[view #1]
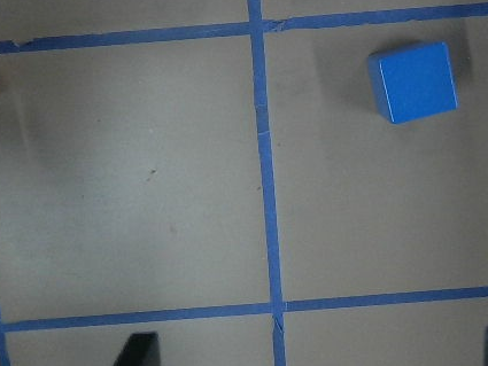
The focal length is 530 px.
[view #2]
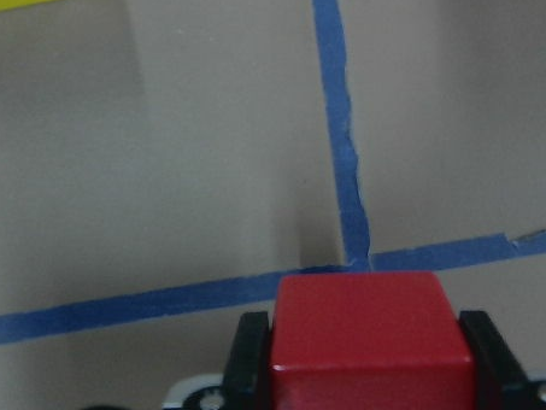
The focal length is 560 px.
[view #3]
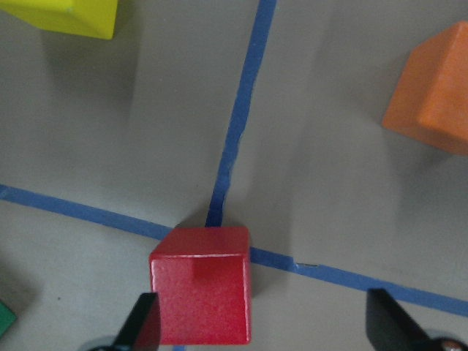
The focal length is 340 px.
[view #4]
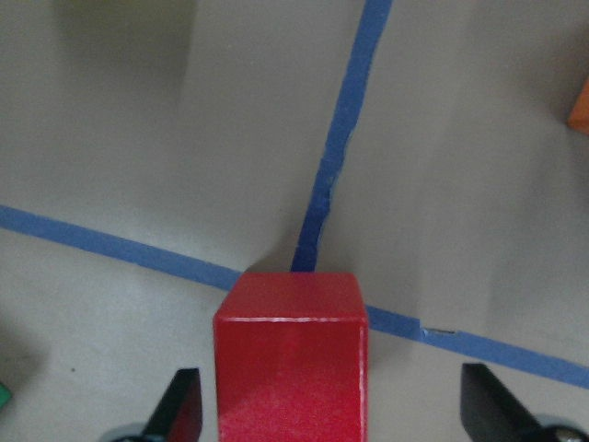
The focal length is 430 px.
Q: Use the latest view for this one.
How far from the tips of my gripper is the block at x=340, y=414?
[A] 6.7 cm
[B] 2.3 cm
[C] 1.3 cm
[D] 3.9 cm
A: B
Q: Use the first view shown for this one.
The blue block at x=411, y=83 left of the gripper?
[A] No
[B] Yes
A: A
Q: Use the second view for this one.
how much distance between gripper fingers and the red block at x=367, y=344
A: 2.3 cm
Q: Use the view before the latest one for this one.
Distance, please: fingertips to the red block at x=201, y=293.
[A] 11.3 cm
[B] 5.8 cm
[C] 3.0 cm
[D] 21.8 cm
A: C
